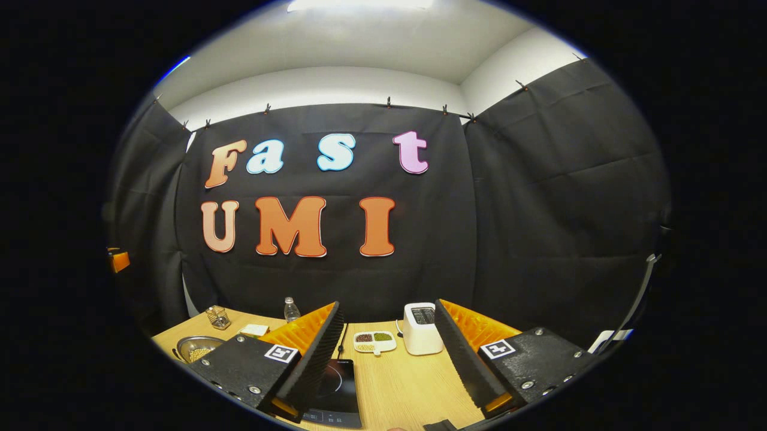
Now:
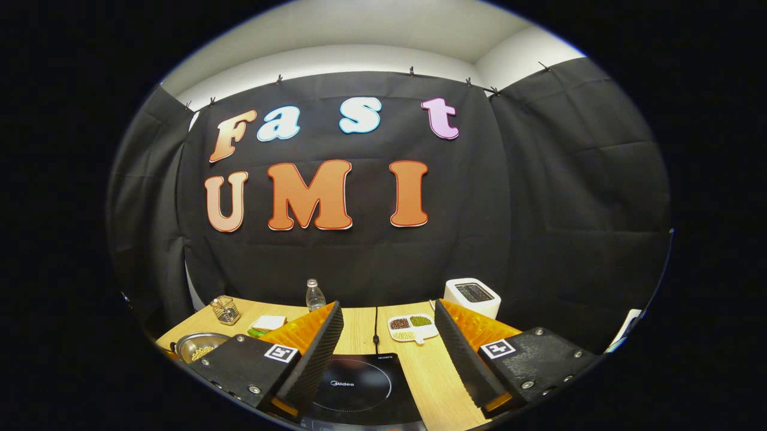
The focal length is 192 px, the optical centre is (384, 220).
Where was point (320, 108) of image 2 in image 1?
[301, 143]
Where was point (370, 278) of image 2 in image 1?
[342, 299]
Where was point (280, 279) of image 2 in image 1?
[266, 296]
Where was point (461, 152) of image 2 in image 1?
[429, 186]
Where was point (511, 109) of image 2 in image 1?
[485, 136]
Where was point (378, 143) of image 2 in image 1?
[350, 181]
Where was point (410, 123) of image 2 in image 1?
[382, 159]
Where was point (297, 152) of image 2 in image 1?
[280, 186]
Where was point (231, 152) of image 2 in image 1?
[224, 181]
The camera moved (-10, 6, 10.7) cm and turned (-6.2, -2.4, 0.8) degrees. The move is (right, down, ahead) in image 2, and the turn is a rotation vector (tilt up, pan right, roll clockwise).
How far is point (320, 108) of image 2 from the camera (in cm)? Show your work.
Same point in image 1: (301, 143)
Lens distortion: too large to triangulate
Depth by eye ≈ 70.7 cm
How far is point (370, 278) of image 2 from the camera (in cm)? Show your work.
Same point in image 1: (342, 299)
Lens distortion: too large to triangulate
Depth by eye ≈ 76.0 cm
